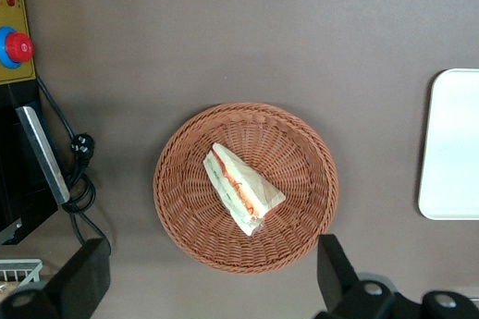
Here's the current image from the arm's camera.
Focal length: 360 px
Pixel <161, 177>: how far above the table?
2.0 in.
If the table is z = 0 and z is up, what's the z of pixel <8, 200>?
4.6 in.
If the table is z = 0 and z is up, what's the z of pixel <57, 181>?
3.5 in.
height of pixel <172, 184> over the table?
1.2 in.
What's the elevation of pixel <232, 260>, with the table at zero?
1.6 in.
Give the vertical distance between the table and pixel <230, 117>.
1.3 in.
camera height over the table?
22.9 in.
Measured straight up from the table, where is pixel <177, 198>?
0.9 in.
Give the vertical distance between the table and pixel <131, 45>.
0.0 in.
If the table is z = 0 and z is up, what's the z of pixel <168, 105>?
0.0 in.
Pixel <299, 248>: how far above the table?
2.0 in.
